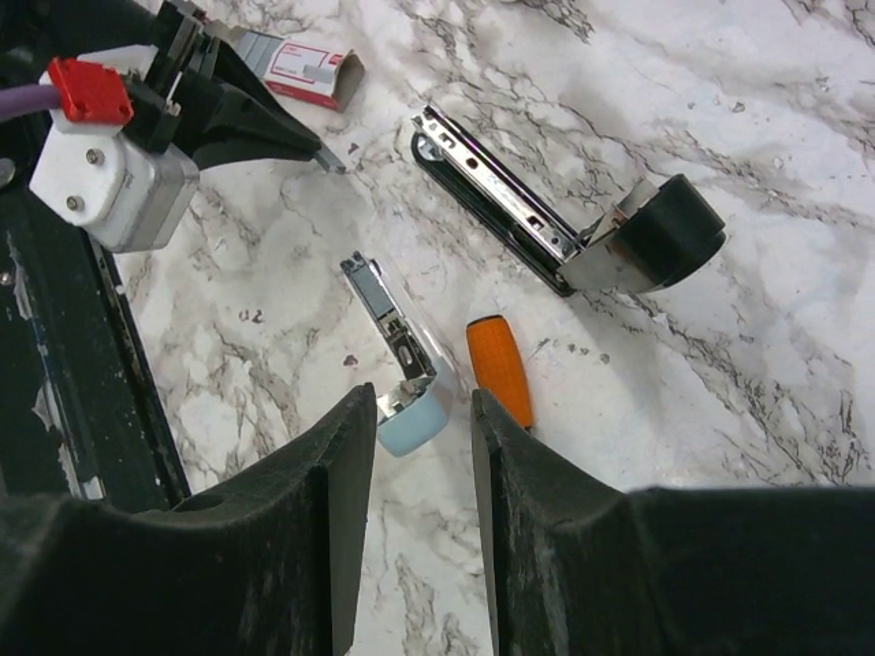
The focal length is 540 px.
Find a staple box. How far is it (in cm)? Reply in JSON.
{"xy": [308, 66], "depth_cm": 38.1}
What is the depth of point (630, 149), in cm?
32.2
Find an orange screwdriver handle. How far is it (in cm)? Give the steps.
Location: (499, 369)
Endpoints: (478, 381), (524, 368)
Size in pixels = sqrt((524 - 478)^2 + (381 - 368)^2) = 48 px
True size: about 2.6 cm
Distance = focal length * true size / size in pixels = 540 * 2.6 / 48 = 29.2 cm
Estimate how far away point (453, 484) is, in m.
0.308
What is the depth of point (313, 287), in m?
0.363
